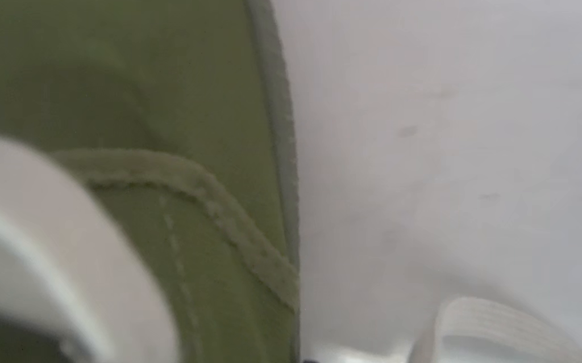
(1) More than 2.1 in between the camera and the surface at (337, 332)? Reply YES or NO.
Solution: YES.
(2) Q: distance between the white table at pixel (522, 47) and the surface at (539, 227), in inches?
Solution: 1.8 in.
(3) So how far away from us is the white table at pixel (522, 47) in this picture, in inches?
Solution: 4.1 in.
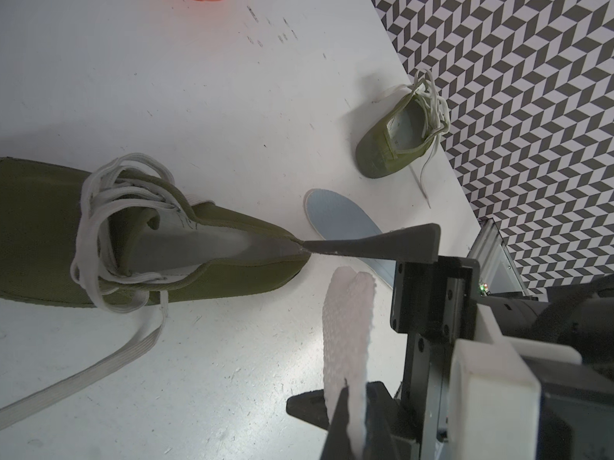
(4) More than 40 in between the camera and the surface at (476, 48)? Reply YES or NO.
Solution: NO.
(5) Q: distance between the surface at (183, 434) and the desk at pixel (192, 99), in inches?
Solution: 13.1 in.
(6) So how far away from us is the surface at (478, 318) in this picture, in inches?
Solution: 4.7 in.
